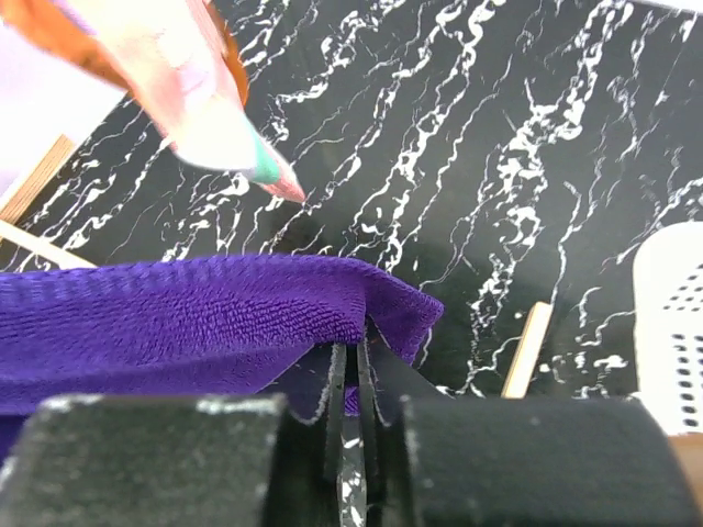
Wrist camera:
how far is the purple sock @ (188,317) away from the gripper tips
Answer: Estimated at 5.4 cm.
